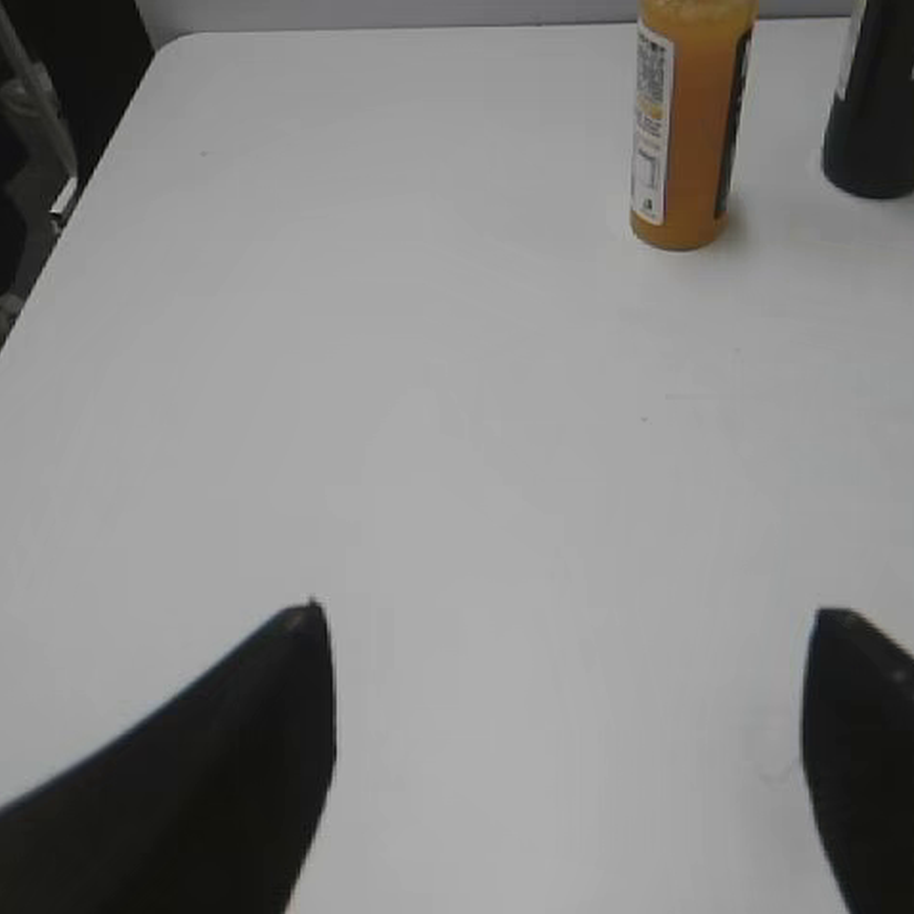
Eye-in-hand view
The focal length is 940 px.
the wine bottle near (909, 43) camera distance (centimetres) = 45.1
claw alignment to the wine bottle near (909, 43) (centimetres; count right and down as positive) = [16.7, -8.3]
